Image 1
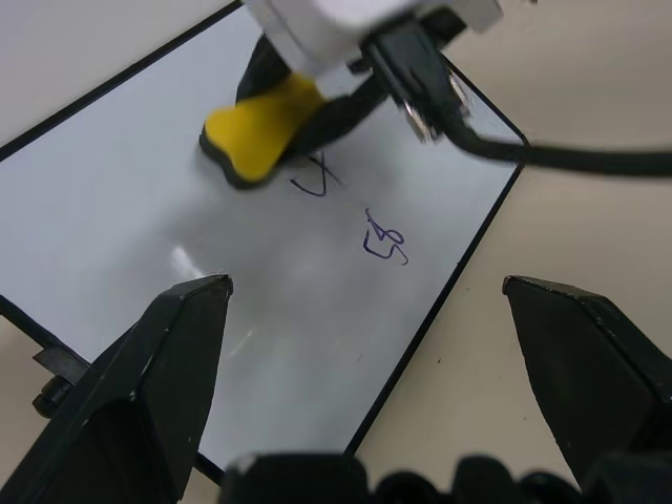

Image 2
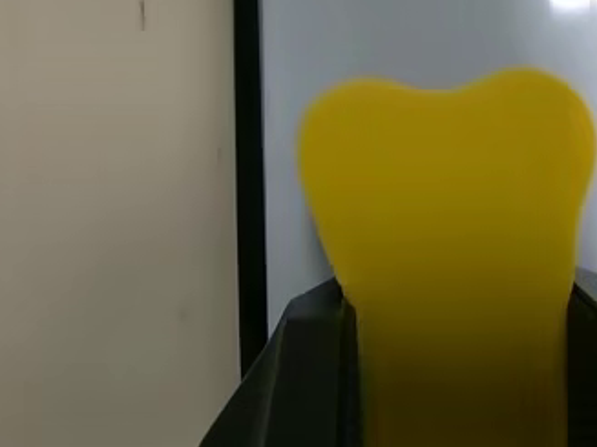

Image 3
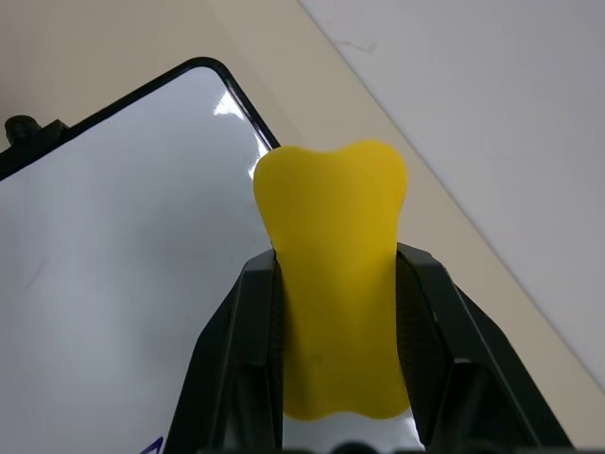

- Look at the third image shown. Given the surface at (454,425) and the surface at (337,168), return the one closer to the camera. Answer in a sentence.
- I'd say the surface at (454,425).
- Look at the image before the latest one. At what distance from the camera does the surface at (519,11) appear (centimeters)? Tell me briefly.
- 10.3 cm, roughly.
